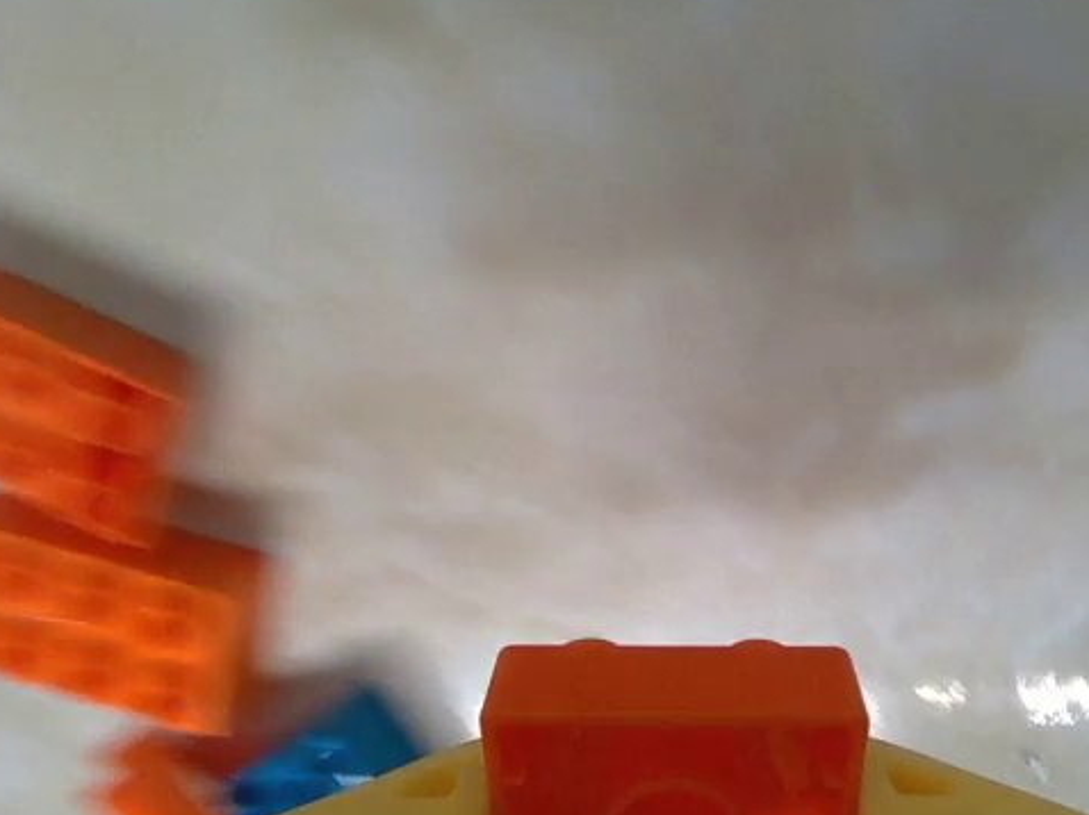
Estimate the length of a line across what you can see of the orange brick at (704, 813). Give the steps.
Actual size ≈ 3.0 cm
Edge pixels: (495, 813), (855, 813)
Apparent size = 855 − 495 = 360 px
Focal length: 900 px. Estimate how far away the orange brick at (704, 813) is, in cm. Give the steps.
Depth = focal length × actual size / apparent size = 900 × 3.0 / 360 = 7.5 cm
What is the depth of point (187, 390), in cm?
17.1
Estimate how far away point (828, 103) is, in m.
0.14
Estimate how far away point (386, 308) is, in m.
0.17
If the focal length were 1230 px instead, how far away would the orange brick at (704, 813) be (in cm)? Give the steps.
Depth = focal length × actual size / apparent size = 1230 × 3.0 / 360 = 10.2 cm
